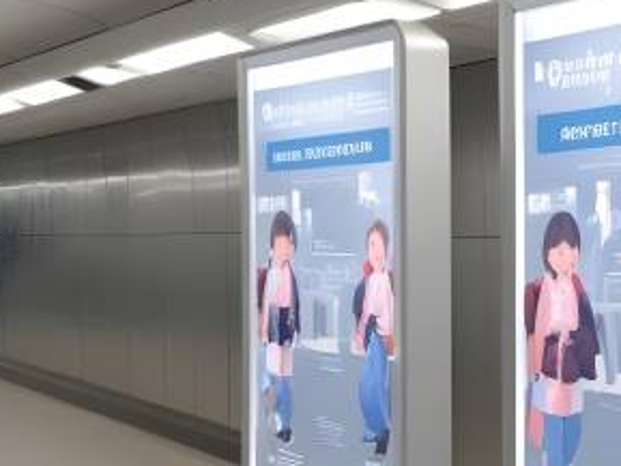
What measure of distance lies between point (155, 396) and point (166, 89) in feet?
11.3

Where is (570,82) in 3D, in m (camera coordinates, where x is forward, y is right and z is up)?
(4.37, 0.82, 0.47)

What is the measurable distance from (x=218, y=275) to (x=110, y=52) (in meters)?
2.88

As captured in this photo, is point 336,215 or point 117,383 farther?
point 117,383

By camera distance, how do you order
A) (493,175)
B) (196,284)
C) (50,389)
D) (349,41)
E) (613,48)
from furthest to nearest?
(50,389) > (196,284) > (493,175) > (349,41) > (613,48)

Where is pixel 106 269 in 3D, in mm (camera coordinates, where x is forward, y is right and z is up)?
(14373, -2041, -377)

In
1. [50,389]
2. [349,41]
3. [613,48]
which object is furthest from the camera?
[50,389]

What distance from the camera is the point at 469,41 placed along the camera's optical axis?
752 centimetres

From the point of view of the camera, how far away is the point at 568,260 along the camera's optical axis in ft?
14.3

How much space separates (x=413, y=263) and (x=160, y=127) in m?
7.85

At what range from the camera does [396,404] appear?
5.30 metres

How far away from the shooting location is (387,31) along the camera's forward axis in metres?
5.30

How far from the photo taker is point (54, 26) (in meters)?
10.4

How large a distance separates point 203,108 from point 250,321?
5.87 metres

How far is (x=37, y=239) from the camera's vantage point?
16850mm

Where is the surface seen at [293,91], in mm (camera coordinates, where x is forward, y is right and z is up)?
(5990, -68, 597)

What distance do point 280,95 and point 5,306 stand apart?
12.9 meters

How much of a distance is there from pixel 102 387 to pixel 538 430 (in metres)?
10.3

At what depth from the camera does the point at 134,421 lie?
1310cm

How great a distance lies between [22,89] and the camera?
11.6m

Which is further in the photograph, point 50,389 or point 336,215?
point 50,389

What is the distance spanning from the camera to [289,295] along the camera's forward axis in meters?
5.98
